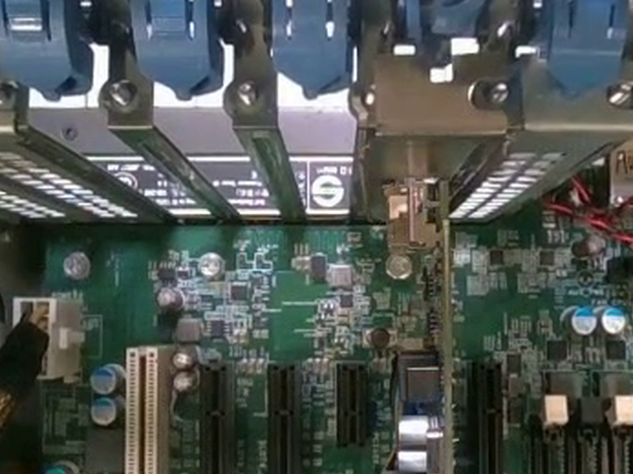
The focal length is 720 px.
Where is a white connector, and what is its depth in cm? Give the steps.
Position in the image: (57, 313)
Edge pixels: (48, 297), (48, 379)
Apparent size = 379 - 297 = 82 px
Physical size ≈ 2.3 cm
Depth = focal length × physical size / apparent size = 720 × 2.3 / 82 = 20.2 cm
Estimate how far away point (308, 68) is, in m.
0.108
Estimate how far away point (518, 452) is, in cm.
22.4
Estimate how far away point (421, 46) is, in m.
0.117
